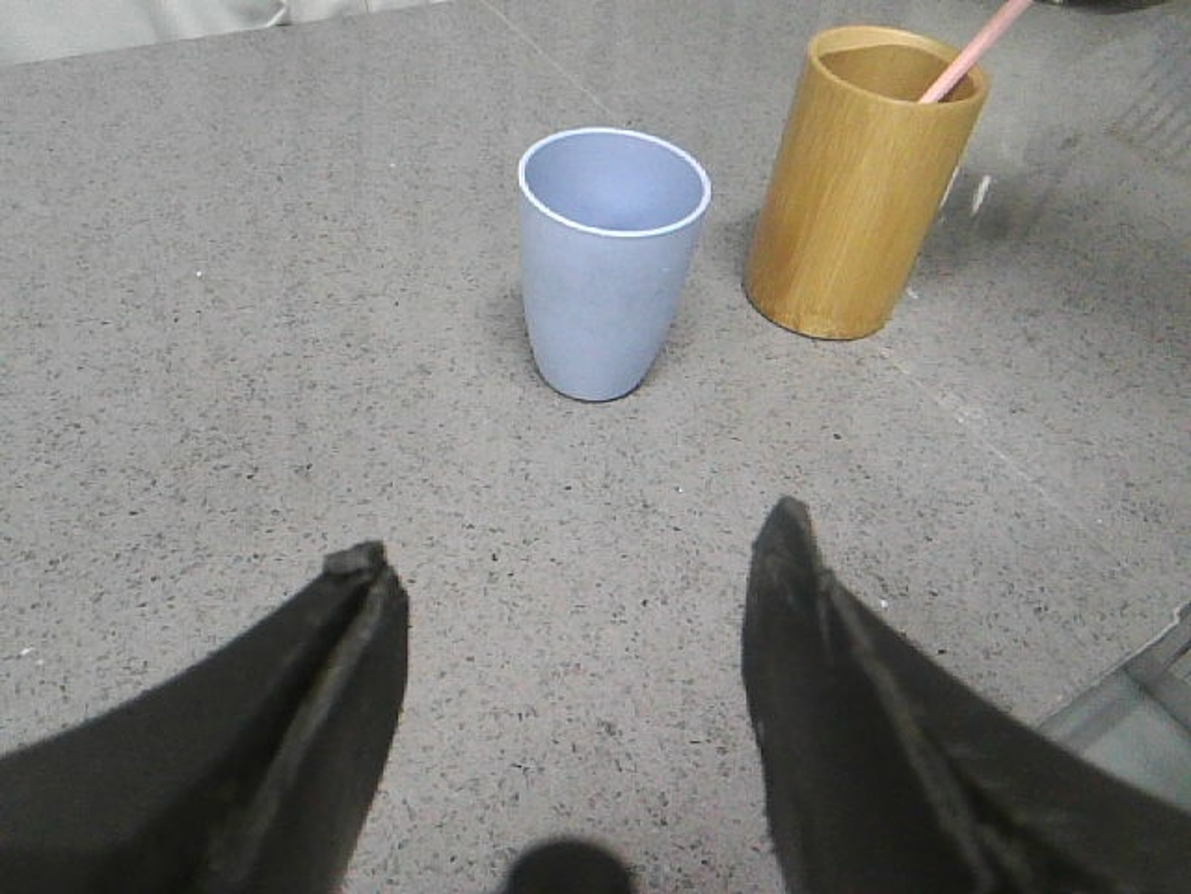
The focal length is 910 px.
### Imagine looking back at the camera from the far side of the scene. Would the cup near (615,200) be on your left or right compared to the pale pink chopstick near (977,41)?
Right

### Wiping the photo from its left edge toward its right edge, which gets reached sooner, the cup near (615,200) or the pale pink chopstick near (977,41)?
The cup

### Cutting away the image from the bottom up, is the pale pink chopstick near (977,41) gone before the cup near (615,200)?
No

